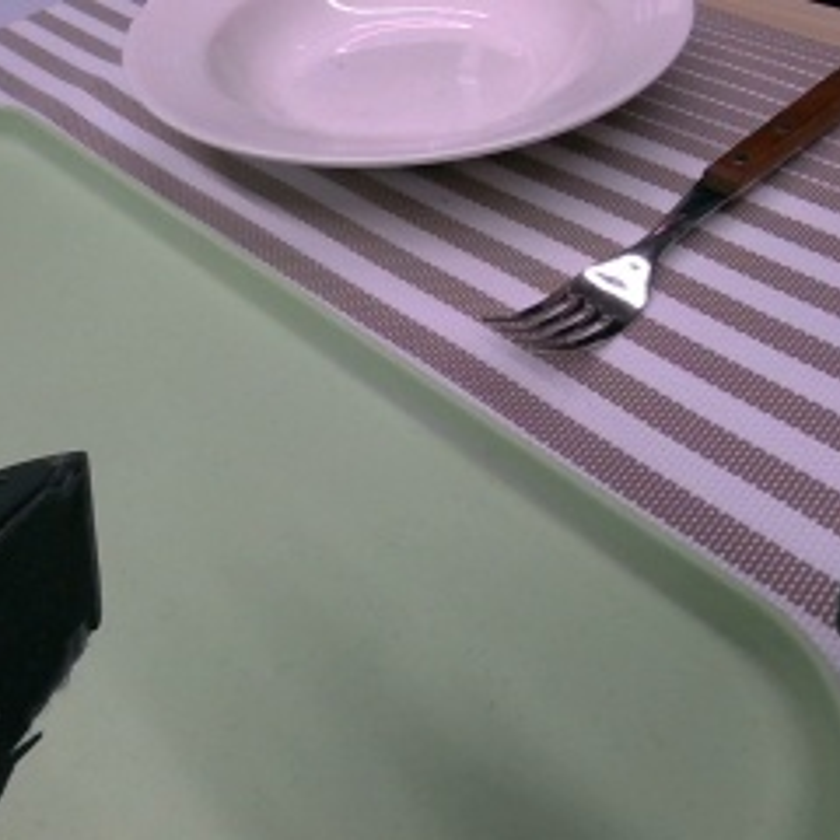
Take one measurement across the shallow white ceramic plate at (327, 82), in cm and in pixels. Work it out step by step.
Real span ≈ 17.6 cm
Opposite edges: (131, 82), (649, 82)
Apparent span = 649 − 131 = 518 px
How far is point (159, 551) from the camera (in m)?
0.186
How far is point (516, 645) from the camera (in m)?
0.162
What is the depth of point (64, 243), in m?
0.267
